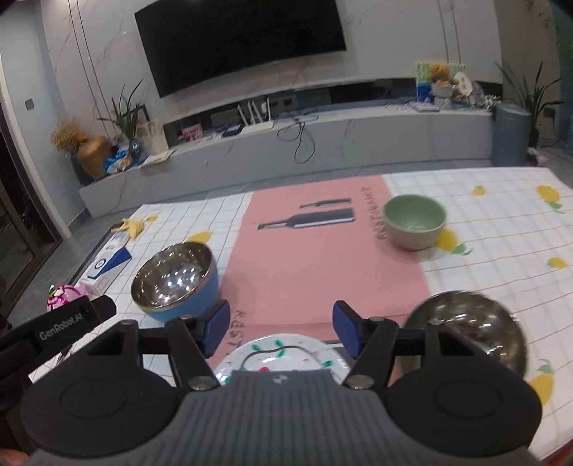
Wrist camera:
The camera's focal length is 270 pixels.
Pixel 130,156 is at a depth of 1.68 m.
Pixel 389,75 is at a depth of 1.33 m.
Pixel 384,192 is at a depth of 0.50 m.
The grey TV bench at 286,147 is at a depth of 1.47 m.
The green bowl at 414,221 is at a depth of 0.37 m.
